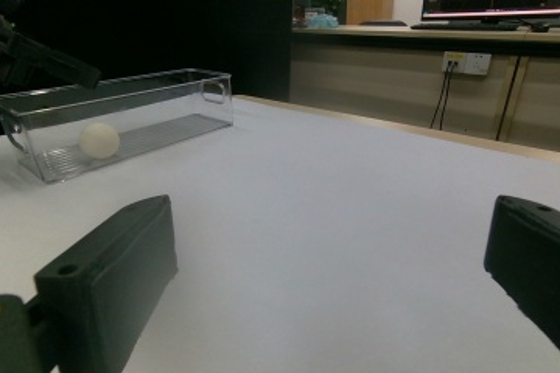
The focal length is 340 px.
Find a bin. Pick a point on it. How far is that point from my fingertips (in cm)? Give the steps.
Where the fingertips would meet: pixel (324, 206), depth ≈ 11.2 cm
Bin: pixel (147, 101), depth ≈ 38.3 cm
Ahead = object depth − fingertip depth = 38.3 − 11.2 = 27.1 cm
Right of the fingertips ≈ -18.0 cm
Down from the fingertips ≈ -10.2 cm
Straight-line distance = √(ahead² + right² + down²) = √(27.1² + (-18.0)² + (-10.2)²) = 34.1 cm
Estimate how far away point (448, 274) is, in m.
0.216
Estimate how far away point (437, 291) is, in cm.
20.3
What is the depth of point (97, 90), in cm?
40.2
